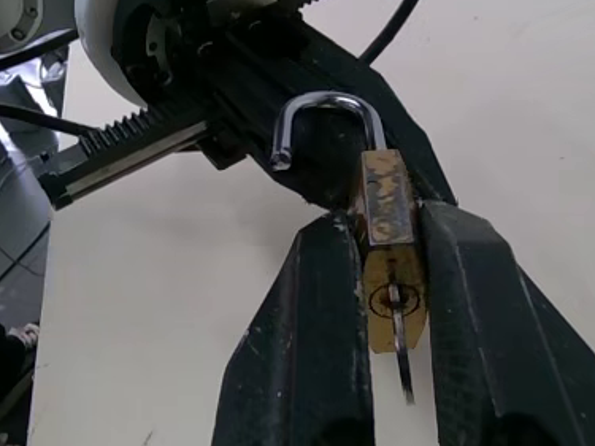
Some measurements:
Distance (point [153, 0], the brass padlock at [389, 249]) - 95 mm
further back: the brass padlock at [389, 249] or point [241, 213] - point [241, 213]
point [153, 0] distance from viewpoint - 148 mm
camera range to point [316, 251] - 80 mm
